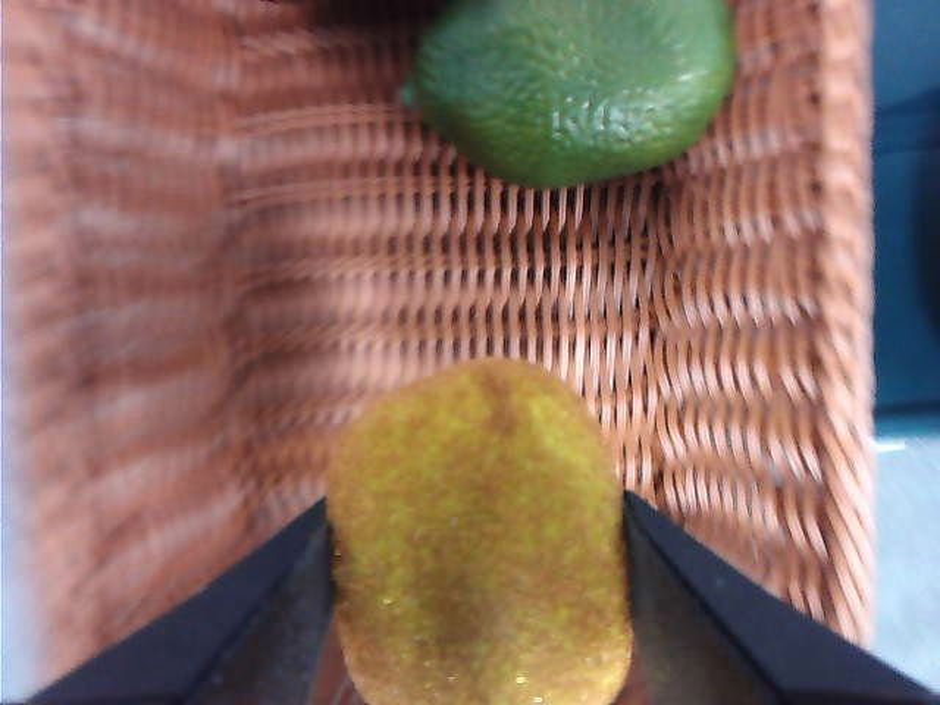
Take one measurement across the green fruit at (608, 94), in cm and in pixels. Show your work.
Real span ≈ 8.3 cm
Endpoints: (404, 94), (726, 94)
Apparent span = 726 - 404 = 322 px
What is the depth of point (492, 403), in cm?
11.9
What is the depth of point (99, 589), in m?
0.155
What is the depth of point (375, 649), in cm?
11.2
